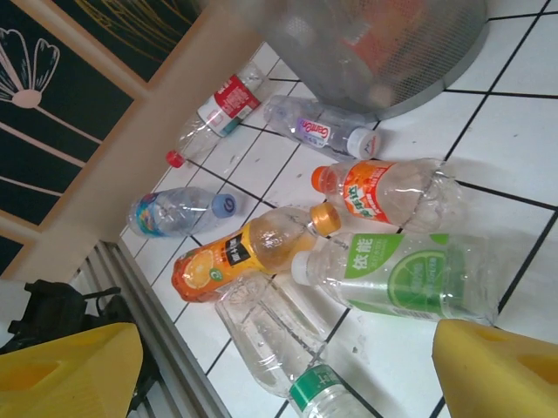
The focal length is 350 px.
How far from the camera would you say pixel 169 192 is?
19.73 inches

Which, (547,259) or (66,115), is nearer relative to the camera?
(547,259)

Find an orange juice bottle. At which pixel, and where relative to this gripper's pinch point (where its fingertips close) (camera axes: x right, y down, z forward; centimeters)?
(235, 257), offset (-4.6, 1.1, 25.9)

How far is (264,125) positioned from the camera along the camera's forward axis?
55.2 cm

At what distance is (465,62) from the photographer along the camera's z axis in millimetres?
355

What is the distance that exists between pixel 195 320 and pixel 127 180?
418mm

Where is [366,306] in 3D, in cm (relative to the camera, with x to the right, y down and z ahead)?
(6.8, 7.3, 26.4)

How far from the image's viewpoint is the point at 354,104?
386 millimetres

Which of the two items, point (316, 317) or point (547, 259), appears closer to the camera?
point (547, 259)

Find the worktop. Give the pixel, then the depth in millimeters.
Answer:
[514, 148], 290 millimeters

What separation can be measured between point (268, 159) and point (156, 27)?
402 mm

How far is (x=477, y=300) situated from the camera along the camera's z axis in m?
0.208

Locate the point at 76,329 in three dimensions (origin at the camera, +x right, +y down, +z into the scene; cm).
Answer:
(-24.1, 14.0, 40.7)

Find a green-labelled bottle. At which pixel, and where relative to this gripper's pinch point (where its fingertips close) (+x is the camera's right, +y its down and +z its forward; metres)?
(410, 279), offset (0.087, 0.011, 0.140)

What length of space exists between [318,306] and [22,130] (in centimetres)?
59.9

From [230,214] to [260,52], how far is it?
0.413 meters

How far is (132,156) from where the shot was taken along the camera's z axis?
0.712 metres

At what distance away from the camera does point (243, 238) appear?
1.143 feet

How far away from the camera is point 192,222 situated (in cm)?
49.1

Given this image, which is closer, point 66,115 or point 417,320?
point 417,320
